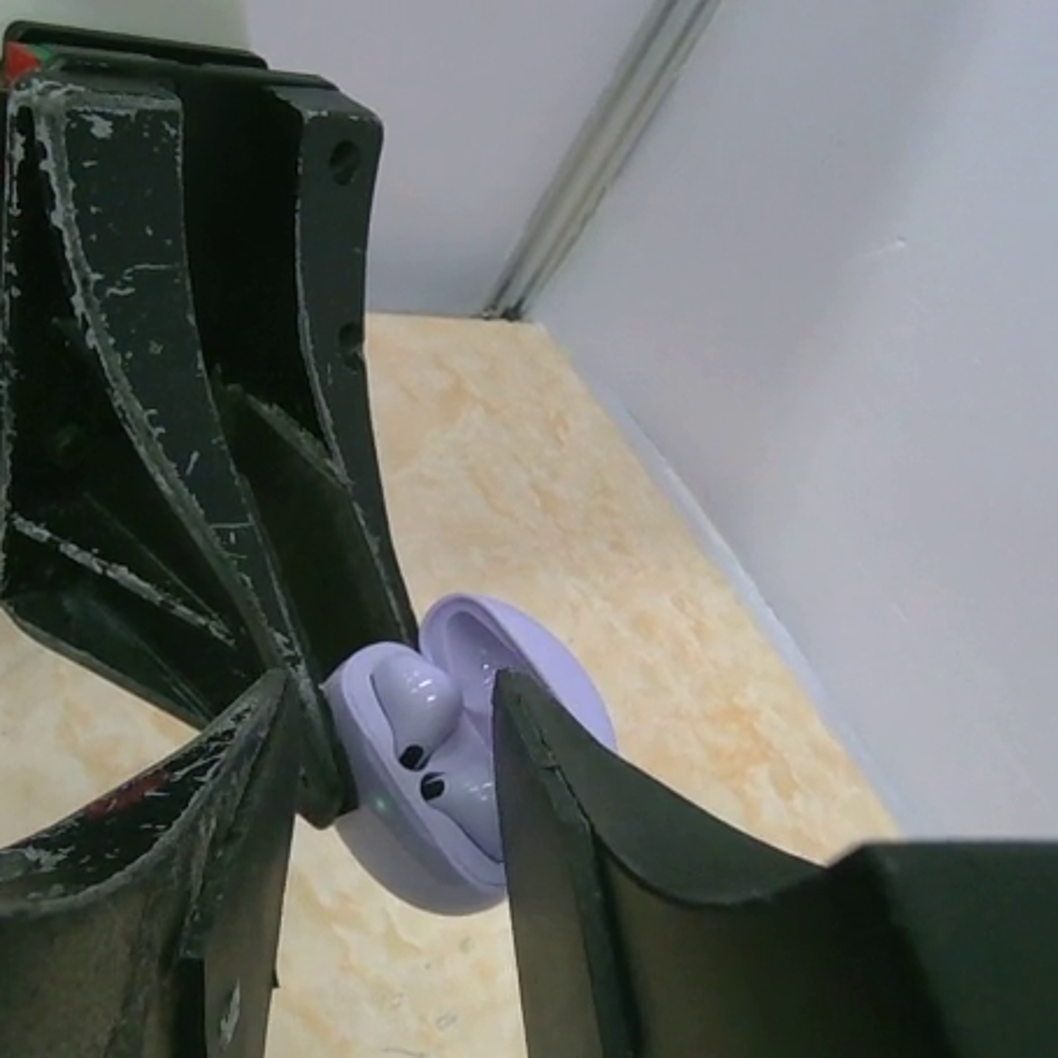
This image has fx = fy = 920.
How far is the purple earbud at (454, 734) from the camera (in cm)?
16.3
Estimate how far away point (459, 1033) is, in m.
0.41
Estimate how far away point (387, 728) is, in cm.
15.1
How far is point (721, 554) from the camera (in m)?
0.75
